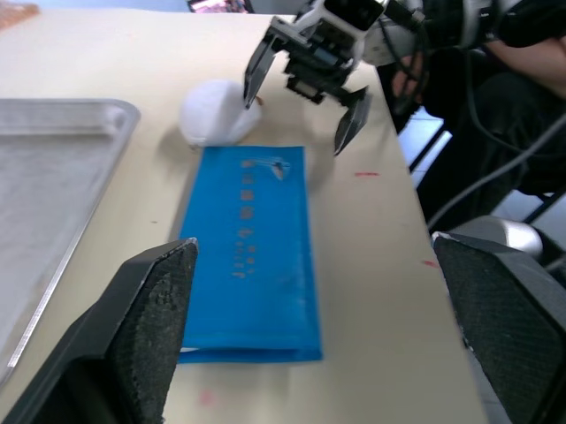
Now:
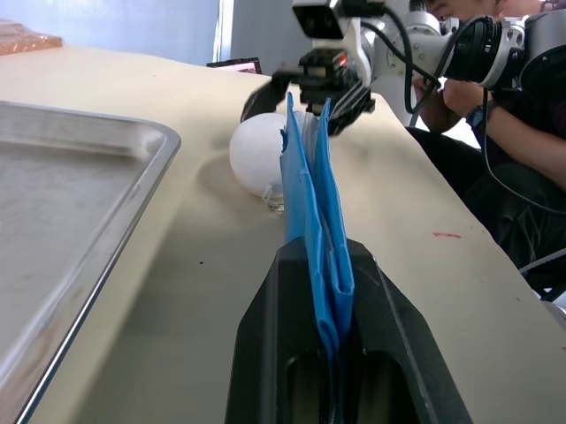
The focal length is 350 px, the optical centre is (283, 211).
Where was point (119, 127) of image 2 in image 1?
[90, 109]
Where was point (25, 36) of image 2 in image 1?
[3, 10]
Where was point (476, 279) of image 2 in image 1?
[376, 213]
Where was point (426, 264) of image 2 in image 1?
[337, 205]
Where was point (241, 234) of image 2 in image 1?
[188, 196]
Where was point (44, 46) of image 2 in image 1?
[22, 17]
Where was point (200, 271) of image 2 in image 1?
[152, 230]
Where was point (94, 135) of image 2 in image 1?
[71, 118]
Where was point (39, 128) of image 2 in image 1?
[26, 118]
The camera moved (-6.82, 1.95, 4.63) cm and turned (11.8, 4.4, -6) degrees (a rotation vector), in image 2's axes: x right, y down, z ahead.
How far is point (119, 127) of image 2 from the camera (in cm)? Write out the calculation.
Match in image 1: (90, 109)
Lens distortion: small
Corrected for the turn = (90, 109) rotated by (-11.8, -4.4, 6) degrees = (71, 160)
Shift in x = 71 - 119 = -48 px
Pixels from centre = 71 - 283 = -212 px
Depth = (focal length × move right - pixels from centre × move ahead) / shift = (350 × (-6.82) - (-212) × 4.63) / (-48) = (-2387 - (-981.56)) / (-48) = -1405.44 / (-48) = 29.3 cm
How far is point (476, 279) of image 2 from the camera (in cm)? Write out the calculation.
Match in image 1: (376, 213)
Lens distortion: small
Corrected for the turn = (376, 213) rotated by (-11.8, -4.4, 6) degrees = (345, 294)
Shift in x = 345 - 476 = -131 px
Pixels from centre = 345 - 283 = 62 px
Depth = (focal length × move right - pixels from centre × move ahead) / shift = (350 × (-6.82) - 62 × 4.63) / (-131) = (-2387 - 287.06) / (-131) = -2674.06 / (-131) = 20.4 cm
